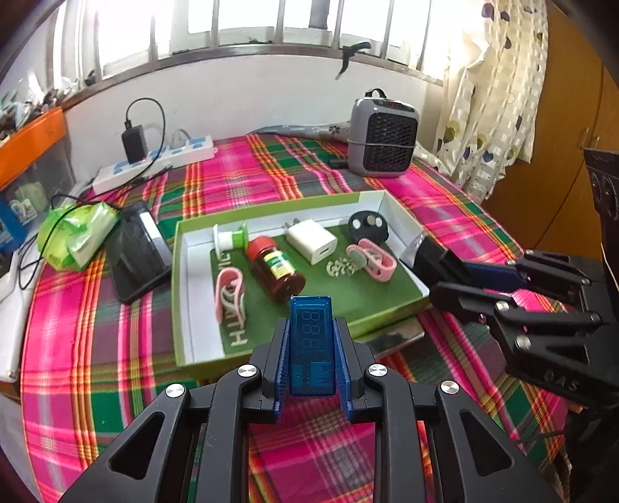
Prompt: If my eyes are on the digit display and I'm where the camera is, should I glance right or left to spot the black phone?
Response: left

Prompt: If a sensor reports each object's distance from the lens in meters, which reading would be higher, the white square charger plug or the white power strip?
Response: the white power strip

Prompt: As a shutter curtain closes across the frame starting from the right, which is hidden last, the white power strip or the digit display?
Response: the white power strip

